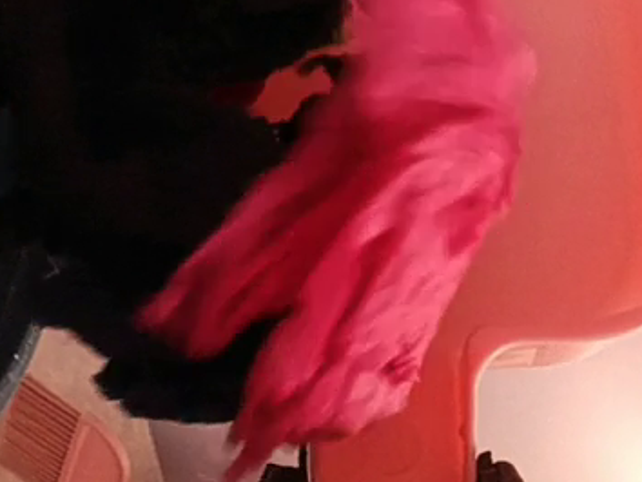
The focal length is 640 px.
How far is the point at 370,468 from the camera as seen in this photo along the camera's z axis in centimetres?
8.9

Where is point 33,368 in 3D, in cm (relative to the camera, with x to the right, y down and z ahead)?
(-29.3, 13.4, 60.3)

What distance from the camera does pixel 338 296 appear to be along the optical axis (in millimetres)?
81

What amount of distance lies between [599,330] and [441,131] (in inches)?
1.79

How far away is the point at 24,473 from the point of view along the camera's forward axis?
0.492 m

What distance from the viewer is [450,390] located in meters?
0.093

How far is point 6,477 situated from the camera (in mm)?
498

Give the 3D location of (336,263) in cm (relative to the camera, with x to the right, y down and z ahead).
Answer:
(0.2, 0.3, 8.1)

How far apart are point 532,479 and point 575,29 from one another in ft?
2.704

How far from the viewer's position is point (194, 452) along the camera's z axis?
35.17 inches

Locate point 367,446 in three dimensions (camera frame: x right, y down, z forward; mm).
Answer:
(6, 30, 90)

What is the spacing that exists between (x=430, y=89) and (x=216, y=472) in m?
0.898

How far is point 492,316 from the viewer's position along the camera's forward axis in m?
0.104

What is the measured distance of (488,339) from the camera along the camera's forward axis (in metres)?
0.097

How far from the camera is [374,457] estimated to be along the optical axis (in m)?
0.089
